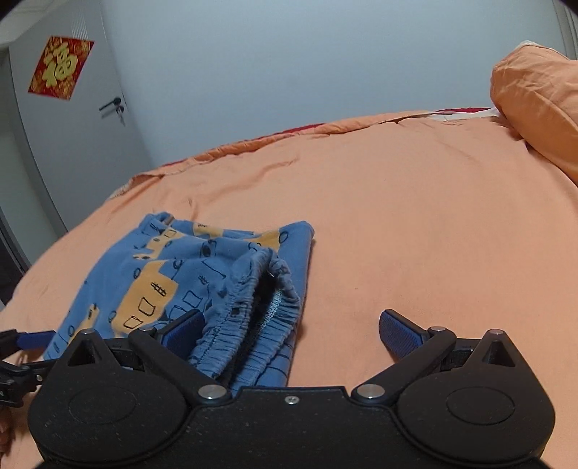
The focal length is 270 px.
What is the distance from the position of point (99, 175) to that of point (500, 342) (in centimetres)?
199.2

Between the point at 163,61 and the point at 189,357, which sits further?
the point at 163,61

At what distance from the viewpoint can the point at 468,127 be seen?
1.290 ft

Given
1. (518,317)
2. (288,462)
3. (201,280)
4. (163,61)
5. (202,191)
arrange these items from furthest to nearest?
(163,61), (202,191), (201,280), (518,317), (288,462)

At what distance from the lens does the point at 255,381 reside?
121mm

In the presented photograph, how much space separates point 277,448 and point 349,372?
93 millimetres

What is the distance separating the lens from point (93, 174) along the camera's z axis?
1.409 meters

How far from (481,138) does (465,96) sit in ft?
4.248

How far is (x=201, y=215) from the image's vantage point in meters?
0.324

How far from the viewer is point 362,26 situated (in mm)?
1049

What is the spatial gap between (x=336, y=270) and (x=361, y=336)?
6.1cm

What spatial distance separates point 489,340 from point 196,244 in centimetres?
19.5

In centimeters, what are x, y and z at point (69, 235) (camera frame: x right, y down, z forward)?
(-53.5, -2.6, 48.3)

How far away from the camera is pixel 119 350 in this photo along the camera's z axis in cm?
7.4

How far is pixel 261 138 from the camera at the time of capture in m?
0.602

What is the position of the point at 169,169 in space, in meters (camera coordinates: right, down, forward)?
(-0.327, -0.204, 0.647)

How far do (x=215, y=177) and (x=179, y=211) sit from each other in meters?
0.113

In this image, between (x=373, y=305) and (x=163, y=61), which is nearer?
(x=373, y=305)

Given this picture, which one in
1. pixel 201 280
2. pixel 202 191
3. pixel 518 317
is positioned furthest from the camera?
pixel 202 191

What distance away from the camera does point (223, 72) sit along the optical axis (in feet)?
4.151

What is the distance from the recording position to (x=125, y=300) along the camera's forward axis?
6.59 inches

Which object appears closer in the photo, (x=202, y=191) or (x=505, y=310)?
(x=505, y=310)

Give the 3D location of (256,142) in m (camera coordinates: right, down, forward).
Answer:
(-0.081, -0.228, 0.562)
